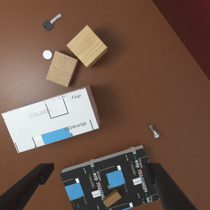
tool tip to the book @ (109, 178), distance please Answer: Around 378 mm to the book @ (109, 178).
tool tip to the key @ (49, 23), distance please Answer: Around 399 mm to the key @ (49, 23).
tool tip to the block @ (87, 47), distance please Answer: Around 307 mm to the block @ (87, 47).
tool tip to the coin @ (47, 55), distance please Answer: Around 380 mm to the coin @ (47, 55).
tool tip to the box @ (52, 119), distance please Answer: Around 282 mm to the box @ (52, 119).
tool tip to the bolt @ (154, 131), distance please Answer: Around 365 mm to the bolt @ (154, 131).
